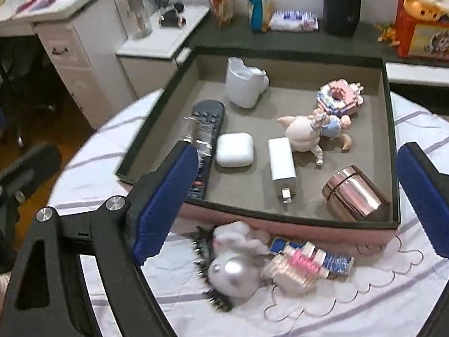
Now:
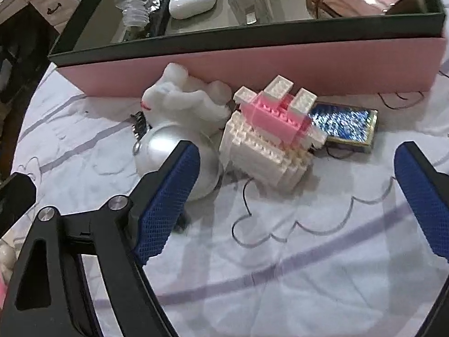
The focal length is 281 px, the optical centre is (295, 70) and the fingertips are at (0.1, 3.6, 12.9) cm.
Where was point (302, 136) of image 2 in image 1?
[317, 273]
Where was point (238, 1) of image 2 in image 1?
[279, 182]
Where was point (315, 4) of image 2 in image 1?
[328, 194]
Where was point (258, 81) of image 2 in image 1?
[288, 234]
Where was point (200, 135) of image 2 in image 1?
[253, 262]
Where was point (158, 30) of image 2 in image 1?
[207, 172]
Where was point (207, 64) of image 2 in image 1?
[258, 223]
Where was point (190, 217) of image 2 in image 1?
[235, 304]
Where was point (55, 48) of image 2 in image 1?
[119, 168]
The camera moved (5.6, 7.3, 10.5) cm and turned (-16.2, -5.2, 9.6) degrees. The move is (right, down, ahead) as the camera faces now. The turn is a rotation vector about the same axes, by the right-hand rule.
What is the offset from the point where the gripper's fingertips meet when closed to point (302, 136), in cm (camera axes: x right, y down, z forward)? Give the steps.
Same point in image 1: (317, 273)
Lens distortion: too large to triangulate
Estimated depth ≈ 11.4 cm
Right of the camera = (x - centre x) * depth / focal length = (302 - 295) * 11.4 / 281 = 0.3 cm
Down from the camera = (y - centre y) * depth / focal length = (136 - 70) * 11.4 / 281 = 2.7 cm
Offset = (right, down, depth) - fingertips = (0.3, 2.7, 11.4) - (0.1, 3.6, 12.9) = (0.2, -0.9, -1.5) cm
If I closed now, would that point be between the fingertips? maybe
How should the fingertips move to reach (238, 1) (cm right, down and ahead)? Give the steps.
Same point in image 1: (279, 182)
Lens distortion: too large to triangulate
Estimated depth ≈ 16.9 cm
Right of the camera ≈ -3.6 cm
Down from the camera ≈ -4.3 cm
Offset = (right, down, depth) - fingertips = (-3.6, -4.3, 16.9) - (0.1, 3.6, 12.9) = (-3.7, -7.9, 4.0) cm
If I closed now, would that point be between the fingertips? no
